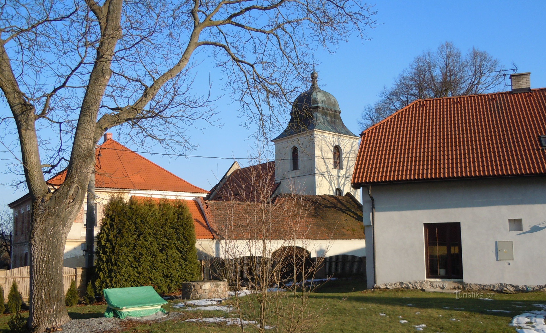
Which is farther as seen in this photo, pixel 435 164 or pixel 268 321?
pixel 435 164

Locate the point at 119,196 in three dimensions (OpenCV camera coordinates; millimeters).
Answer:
(-5521, 1094, 16828)

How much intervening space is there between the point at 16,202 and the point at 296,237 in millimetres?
30163

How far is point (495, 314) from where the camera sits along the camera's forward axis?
1051 centimetres

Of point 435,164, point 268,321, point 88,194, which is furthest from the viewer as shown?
point 435,164

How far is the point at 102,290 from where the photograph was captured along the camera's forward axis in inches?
579

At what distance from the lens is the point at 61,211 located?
9000 millimetres

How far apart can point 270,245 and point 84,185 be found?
4.87m

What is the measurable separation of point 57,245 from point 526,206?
13474mm

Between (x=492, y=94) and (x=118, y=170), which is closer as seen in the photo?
(x=492, y=94)

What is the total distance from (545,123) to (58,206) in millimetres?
15599

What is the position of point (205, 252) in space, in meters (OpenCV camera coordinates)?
(-3.17, 3.99, 21.86)

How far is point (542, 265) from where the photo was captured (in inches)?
570

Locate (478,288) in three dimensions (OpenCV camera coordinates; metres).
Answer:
(6.59, 3.91, 14.99)

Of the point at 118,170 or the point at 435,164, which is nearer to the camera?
the point at 435,164

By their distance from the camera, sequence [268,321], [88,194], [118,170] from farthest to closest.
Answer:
1. [118,170]
2. [88,194]
3. [268,321]

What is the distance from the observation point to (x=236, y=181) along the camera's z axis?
4119cm

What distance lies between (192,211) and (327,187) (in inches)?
634

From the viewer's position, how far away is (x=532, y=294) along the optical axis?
14023 mm

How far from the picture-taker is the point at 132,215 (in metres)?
16.6

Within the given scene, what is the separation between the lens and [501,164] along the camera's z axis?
1511 centimetres

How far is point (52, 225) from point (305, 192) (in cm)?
2857

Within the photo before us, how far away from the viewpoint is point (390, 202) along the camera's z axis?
16.3m
